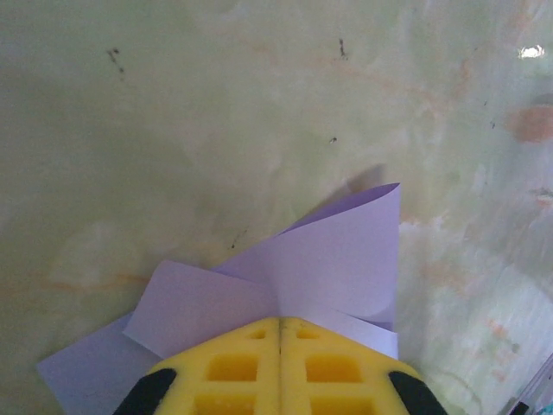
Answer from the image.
How far from the camera would you say the spot at <106, 329> is?
A) 26 millimetres
B) 64 millimetres
C) 41 millimetres
D) 16 millimetres
Answer:
B
Camera distance of the spot at <383, 56>?
A) 62 millimetres
B) 92 millimetres
Answer:
B
What distance separates the spot at <543, 137> from the camera?
A) 96 millimetres
B) 204 millimetres
Answer:
B
distance from camera to the spot at <492, 150>?
A) 85 millimetres
B) 159 millimetres
C) 24 millimetres
D) 45 millimetres
Answer:
B
How far is the spot at <297, 52> away from the spot at <492, 150>?
A) 129 millimetres
B) 64 millimetres
Answer:
A
Estimate depth: the spot at <297, 52>.
A) 38 millimetres
B) 147 millimetres
C) 74 millimetres
Answer:
C
